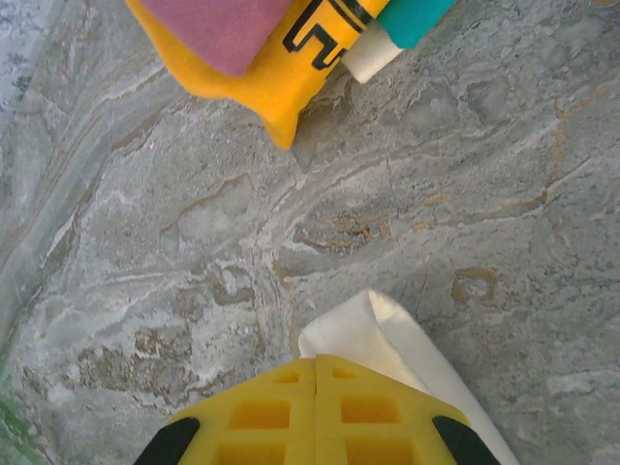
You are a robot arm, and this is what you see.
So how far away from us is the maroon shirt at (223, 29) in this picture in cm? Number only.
10.2

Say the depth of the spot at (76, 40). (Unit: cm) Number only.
23.3

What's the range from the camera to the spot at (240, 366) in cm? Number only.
17.3

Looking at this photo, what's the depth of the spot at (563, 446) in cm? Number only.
10.7

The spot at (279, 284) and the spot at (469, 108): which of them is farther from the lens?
spot at (279, 284)

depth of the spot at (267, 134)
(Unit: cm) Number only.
15.7

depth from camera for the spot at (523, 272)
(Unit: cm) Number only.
11.0

